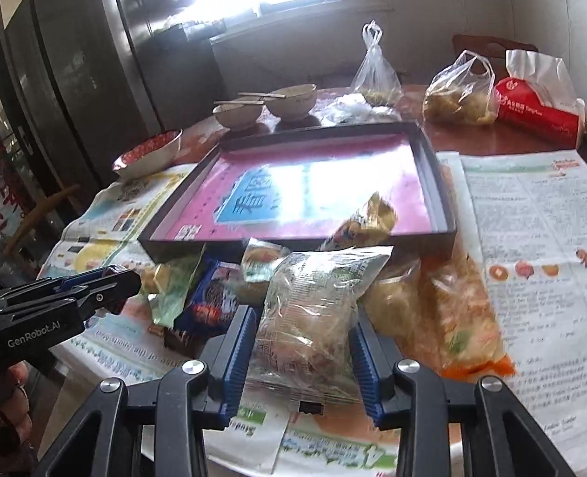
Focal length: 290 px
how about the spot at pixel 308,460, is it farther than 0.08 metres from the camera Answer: Yes.
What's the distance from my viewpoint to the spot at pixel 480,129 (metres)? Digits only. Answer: 0.381
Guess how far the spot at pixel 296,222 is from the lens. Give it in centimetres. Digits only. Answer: 28.1
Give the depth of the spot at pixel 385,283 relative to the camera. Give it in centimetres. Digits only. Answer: 17.8
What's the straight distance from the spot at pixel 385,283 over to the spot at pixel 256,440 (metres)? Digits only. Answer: 0.131
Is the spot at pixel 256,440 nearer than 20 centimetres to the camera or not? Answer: Yes.
